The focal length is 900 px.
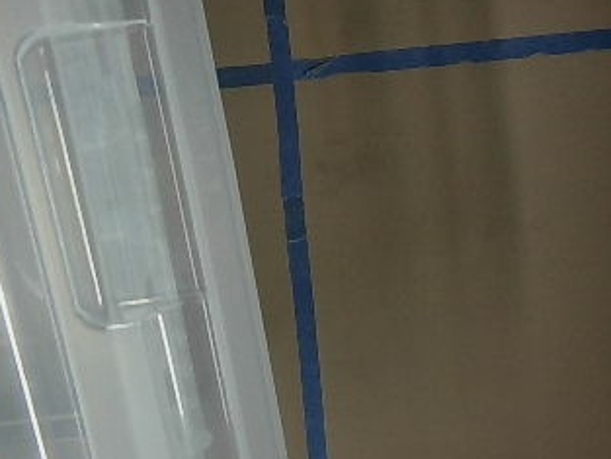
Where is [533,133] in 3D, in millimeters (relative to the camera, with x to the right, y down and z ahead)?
(111, -47, 438)

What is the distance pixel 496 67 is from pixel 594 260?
0.369ft

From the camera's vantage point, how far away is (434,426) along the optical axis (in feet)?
1.594

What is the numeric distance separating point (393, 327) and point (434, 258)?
1.65 inches

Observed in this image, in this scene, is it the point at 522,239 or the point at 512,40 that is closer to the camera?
the point at 512,40

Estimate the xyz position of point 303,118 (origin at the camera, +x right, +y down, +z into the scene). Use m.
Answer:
(-0.001, -0.054, 0.432)

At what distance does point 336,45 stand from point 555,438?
0.787 ft

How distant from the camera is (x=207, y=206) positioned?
0.273m

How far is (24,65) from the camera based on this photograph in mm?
357

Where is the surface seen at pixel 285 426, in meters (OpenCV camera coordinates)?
(-0.010, 0.103, 0.484)

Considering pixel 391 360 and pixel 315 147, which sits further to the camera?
pixel 391 360

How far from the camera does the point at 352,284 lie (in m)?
0.459

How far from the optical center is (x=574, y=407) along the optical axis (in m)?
0.485

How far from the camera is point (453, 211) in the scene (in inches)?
17.68

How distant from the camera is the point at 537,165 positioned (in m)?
0.443

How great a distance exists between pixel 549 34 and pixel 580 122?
4.6 cm

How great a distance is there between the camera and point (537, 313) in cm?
46.8

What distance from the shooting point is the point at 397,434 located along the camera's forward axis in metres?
0.487

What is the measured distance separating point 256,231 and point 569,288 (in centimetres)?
16.2

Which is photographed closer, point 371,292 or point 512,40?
point 512,40

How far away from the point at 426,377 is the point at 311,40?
186 mm
